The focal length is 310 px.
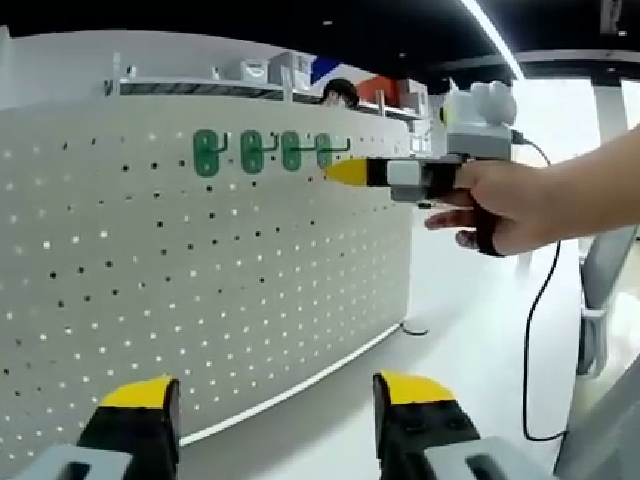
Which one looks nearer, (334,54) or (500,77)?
(334,54)

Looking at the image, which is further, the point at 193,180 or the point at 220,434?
the point at 220,434

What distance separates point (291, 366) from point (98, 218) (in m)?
0.294

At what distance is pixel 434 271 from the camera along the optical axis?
34.08 inches

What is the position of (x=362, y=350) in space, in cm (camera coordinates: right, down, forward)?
(7.4, 18.2, 49.8)

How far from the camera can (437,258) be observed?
0.987 meters

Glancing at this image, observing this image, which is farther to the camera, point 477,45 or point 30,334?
point 477,45

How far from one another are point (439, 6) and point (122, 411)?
13.283ft

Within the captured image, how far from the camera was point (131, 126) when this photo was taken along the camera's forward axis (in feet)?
0.708

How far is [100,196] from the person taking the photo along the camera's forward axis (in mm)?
207

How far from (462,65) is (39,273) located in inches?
221.81

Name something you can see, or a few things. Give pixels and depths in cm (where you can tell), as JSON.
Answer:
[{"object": "white table", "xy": [300, 464], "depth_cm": 27.5}, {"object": "white pegboard mounting plate", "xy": [137, 271], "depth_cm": 23.8}, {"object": "cable", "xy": [528, 332]}]

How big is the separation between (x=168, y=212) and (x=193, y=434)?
260mm

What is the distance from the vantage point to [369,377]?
431 millimetres

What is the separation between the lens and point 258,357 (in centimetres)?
34.7

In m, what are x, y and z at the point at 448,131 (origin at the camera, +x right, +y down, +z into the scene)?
(0.119, -0.097, 0.257)

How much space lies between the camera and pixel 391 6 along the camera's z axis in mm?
2683

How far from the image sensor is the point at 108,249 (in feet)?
0.715
